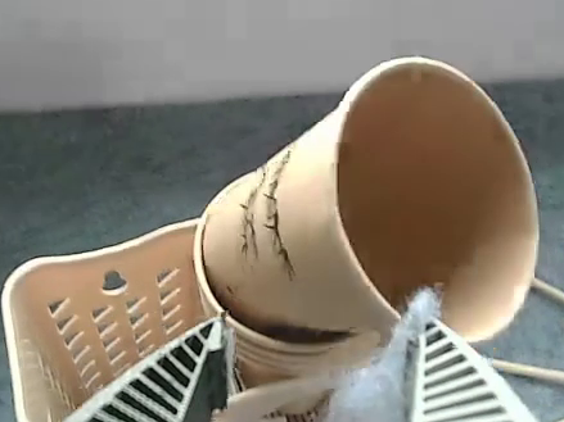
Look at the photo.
<question>Between point <184, 277> and point <228, 118>, which is nearer the lens? Answer in a sentence.</question>
<answer>Between point <228, 118> and point <184, 277>, the one more in the foreground is point <184, 277>.</answer>
<question>Compute the depth of point <297, 63> in camera coordinates. Answer in a sentence.</question>
<answer>The distance between the lens and point <297, 63> is 509 millimeters.</answer>
<question>Distance between point <355, 37> and point <165, 23> please
Answer in a sentence.</question>
<answer>Point <165, 23> lies at a distance from point <355, 37> of about 158 millimeters.</answer>
<question>Distance of point <355, 37> from the lens? Answer in a sentence.</question>
<answer>Point <355, 37> is at a depth of 501 millimeters.</answer>
<question>Looking at this photo, what's the depth of point <165, 23>? Answer in a sentence.</question>
<answer>In this image, the depth of point <165, 23> is roughly 457 millimeters.</answer>
<question>Estimate how far from the lens point <546, 373> is. Answer in a sentence.</question>
<answer>Looking through the camera, point <546, 373> is about 380 millimeters away.</answer>
<question>How far away does point <513, 366> sit from the point where this was shot? Answer in a sentence.</question>
<answer>In this image, the depth of point <513, 366> is roughly 382 millimeters.</answer>
